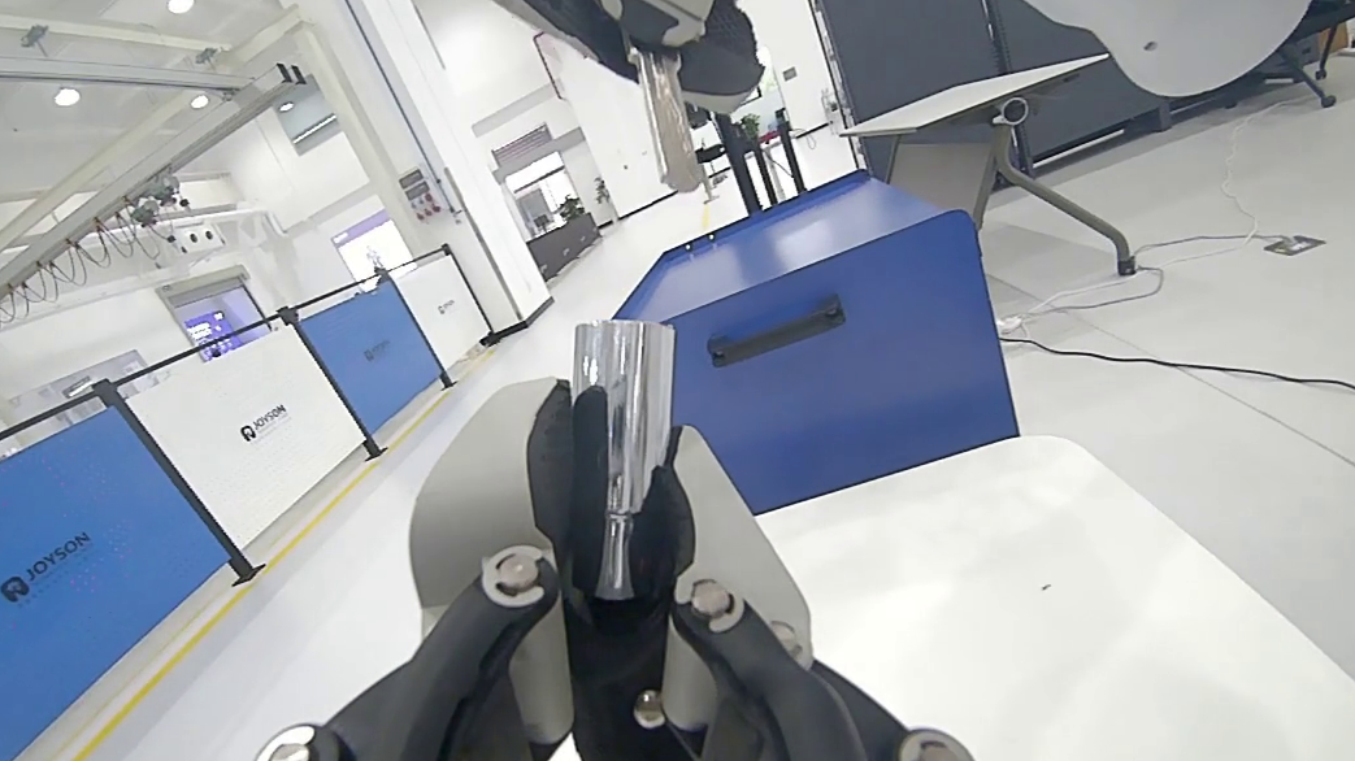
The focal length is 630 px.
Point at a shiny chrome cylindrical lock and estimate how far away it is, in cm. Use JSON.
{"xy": [625, 360], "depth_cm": 11.5}
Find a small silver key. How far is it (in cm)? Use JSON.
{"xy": [660, 69], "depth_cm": 11.0}
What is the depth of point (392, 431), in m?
4.928
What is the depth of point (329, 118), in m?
5.581
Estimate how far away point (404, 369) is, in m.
5.101
